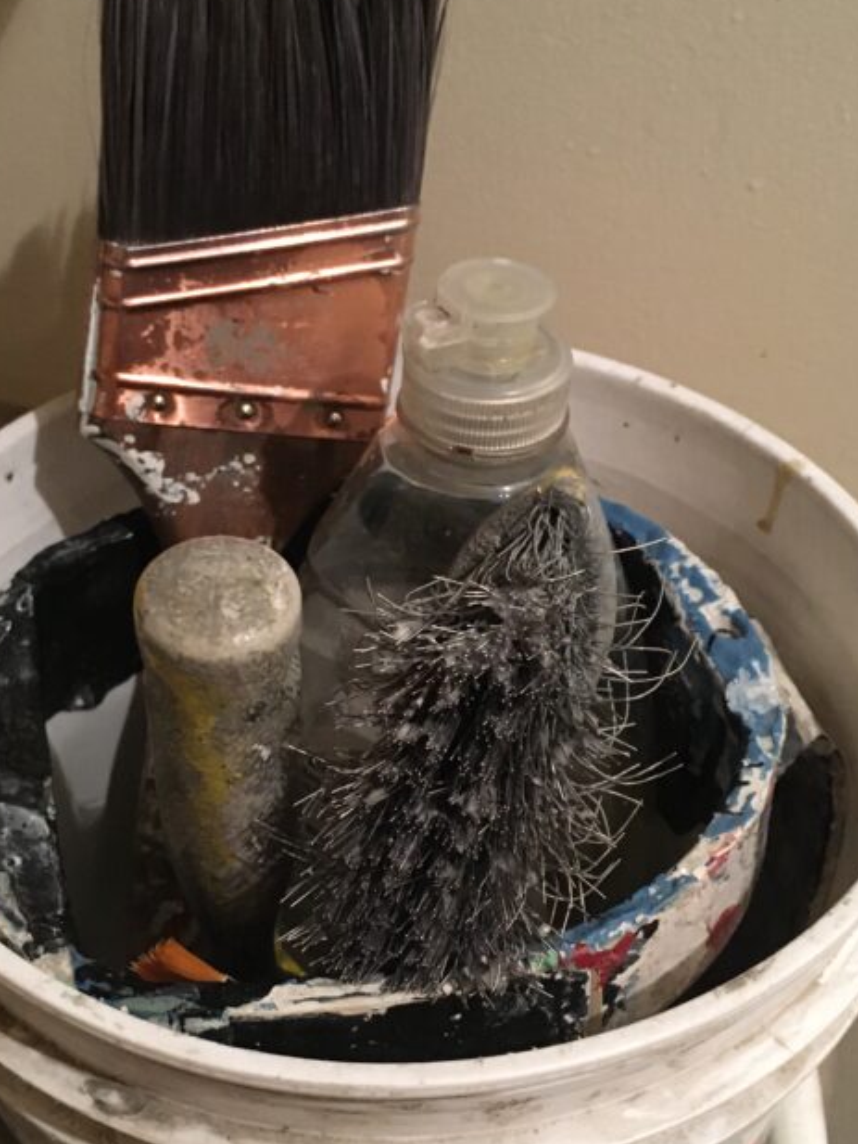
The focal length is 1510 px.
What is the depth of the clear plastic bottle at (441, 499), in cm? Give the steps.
Edge pixels: (525, 266), (313, 755)
True span across the view: about 13.9 cm
Span in pixels = sqrt((525 - 313)^2 + (755 - 266)^2) = 533 px
Distance from the camera = focal length * true span / span in pixels = 1510 * 13.9 / 533 = 39.4 cm
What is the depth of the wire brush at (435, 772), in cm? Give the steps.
Edge pixels: (540, 488), (473, 996)
True span across the view: about 11.6 cm
Span in pixels = sqrt((540 - 473)^2 + (996 - 488)^2) = 512 px
Distance from the camera = focal length * true span / span in pixels = 1510 * 11.6 / 512 = 34.2 cm
